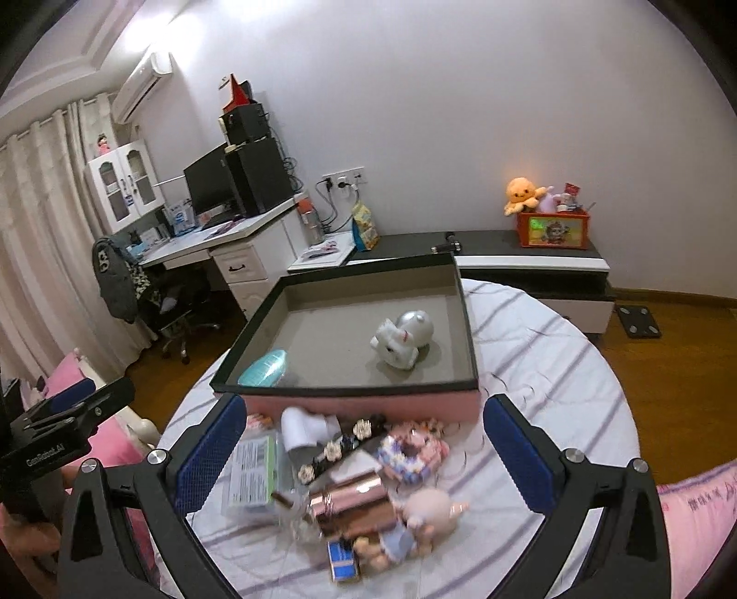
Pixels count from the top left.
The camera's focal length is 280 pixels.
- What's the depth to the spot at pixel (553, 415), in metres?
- Approximately 0.208 metres.
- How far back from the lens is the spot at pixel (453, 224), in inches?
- 52.4 inches from the camera.
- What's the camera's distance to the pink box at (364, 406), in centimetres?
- That's 24.3 centimetres.
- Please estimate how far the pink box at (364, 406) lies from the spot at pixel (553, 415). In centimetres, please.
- Roughly 17.9 centimetres.
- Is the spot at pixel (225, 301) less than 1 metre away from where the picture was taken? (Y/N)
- N
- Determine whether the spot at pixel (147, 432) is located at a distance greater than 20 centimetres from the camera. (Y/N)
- Y
